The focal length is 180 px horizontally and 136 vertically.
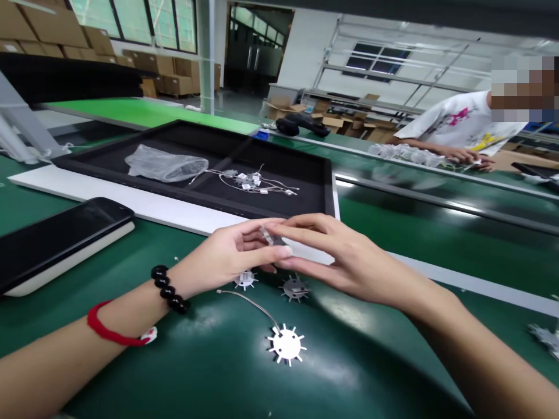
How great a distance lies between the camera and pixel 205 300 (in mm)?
225

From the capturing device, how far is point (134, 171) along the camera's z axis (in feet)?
1.040

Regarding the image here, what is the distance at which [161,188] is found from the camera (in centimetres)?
30.7

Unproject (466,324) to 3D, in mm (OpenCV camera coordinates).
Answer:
(145, 120, 166)

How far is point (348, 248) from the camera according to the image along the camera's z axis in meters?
0.162

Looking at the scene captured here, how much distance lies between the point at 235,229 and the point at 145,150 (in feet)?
1.220

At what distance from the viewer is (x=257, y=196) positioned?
1.216 ft

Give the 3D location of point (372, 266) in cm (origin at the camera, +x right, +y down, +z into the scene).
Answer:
(7.6, 6.3, 16.4)

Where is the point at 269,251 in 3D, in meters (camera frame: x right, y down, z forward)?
(-0.010, 0.053, 0.171)

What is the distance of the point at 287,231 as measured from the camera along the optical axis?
17.5cm

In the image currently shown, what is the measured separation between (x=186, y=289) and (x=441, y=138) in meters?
1.469

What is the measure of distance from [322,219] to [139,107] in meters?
1.045

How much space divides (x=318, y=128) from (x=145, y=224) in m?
0.914

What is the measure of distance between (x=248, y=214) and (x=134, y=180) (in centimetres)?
23.1

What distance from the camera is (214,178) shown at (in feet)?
1.243

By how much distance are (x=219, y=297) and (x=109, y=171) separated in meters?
0.359

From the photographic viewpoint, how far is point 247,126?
761 mm

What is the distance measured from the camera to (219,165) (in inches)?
16.70
